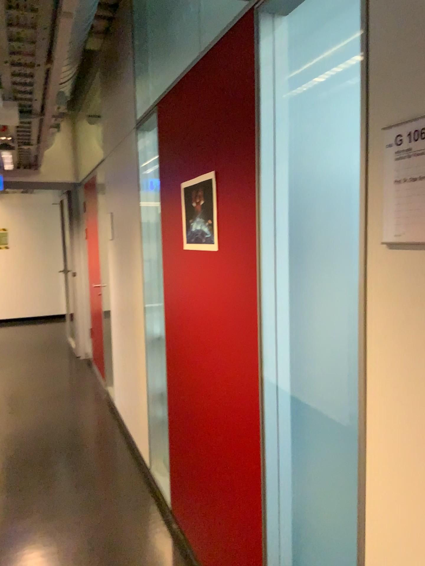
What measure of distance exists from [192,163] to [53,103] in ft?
5.45

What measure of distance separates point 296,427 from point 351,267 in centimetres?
56

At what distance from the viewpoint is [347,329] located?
1.14 meters

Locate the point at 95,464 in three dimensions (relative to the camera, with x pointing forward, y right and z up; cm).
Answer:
(314, -77, -125)

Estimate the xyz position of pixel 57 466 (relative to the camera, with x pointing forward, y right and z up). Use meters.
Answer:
(3.12, -1.02, -1.26)

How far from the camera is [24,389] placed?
4676 millimetres

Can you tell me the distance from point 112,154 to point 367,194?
2.78 metres

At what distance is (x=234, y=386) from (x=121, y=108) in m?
2.46

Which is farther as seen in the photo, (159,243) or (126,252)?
(126,252)

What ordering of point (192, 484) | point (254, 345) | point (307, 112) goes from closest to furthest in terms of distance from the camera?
1. point (307, 112)
2. point (254, 345)
3. point (192, 484)

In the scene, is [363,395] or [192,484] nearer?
[363,395]

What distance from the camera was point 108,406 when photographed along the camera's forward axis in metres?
4.07

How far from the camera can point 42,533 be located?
242 cm

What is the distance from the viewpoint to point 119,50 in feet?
11.3

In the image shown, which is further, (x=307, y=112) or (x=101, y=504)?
(x=101, y=504)

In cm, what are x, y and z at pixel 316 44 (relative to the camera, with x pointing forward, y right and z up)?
(121, 27, 60)

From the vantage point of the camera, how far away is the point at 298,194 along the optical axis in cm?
135

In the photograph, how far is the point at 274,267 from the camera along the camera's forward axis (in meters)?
1.40

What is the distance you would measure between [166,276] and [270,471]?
105cm

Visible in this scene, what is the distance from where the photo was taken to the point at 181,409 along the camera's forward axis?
2.18 metres

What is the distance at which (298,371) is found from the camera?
1.39m

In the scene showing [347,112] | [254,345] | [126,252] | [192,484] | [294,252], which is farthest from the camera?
[126,252]

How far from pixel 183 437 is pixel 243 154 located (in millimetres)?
1375
